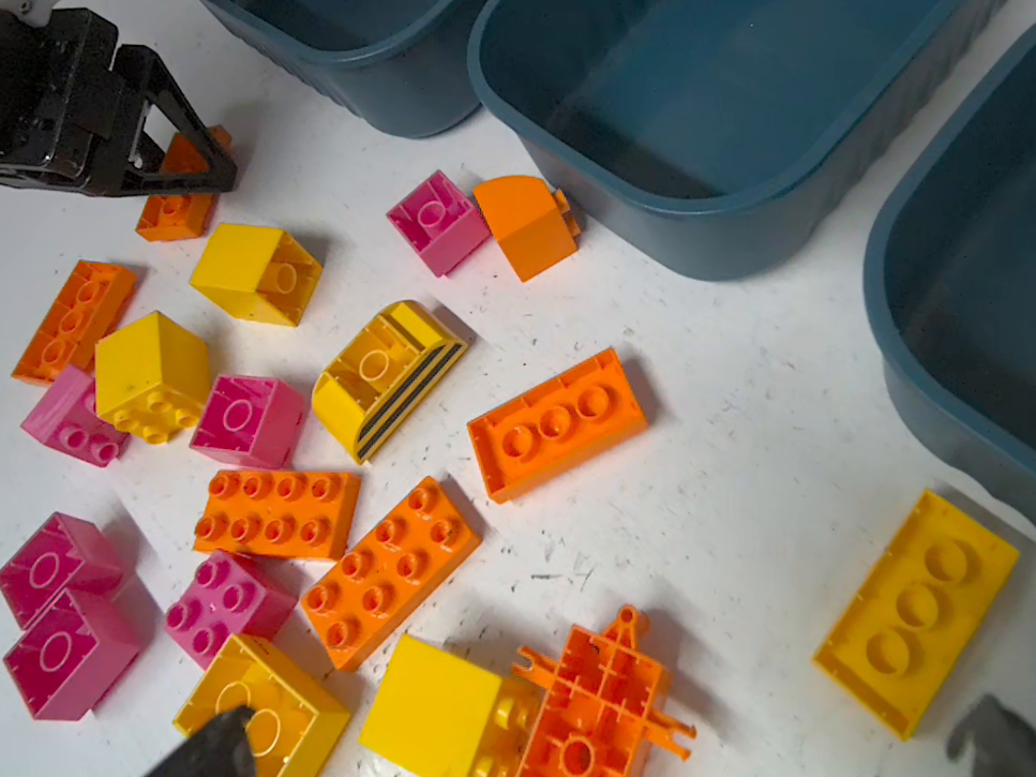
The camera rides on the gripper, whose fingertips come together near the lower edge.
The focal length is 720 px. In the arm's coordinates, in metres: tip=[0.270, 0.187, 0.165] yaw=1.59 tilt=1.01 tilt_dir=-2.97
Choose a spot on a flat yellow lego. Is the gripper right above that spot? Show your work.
Flat yellow lego: at (913, 609)
Where the gripper would land: (725, 764)
Gap right in the image ≈ 0.061 m
Gap up in the image ≈ 0.038 m
Image right, in the arm's axes = (cos(yaw), sin(yaw)) = (cos(1.59), sin(1.59)) = (-0.019, 1.000)
Image up, in the arm's axes = (-sin(yaw), cos(yaw)) = (-1.000, -0.019)
Move = gap right * image right + gap up * image up = 0.061 * (-0.019, 1.000) + 0.038 * (-1.000, -0.019) = (-0.039, 0.060) m
Target = tip + move = (0.270, 0.187) + (-0.039, 0.060) = (0.231, 0.247) m
Distance to move = sqrt((-0.039)^2 + 0.060^2) = 0.072 m
Lined up (within 0.02 m)? 0.072 >= 0.02, so no
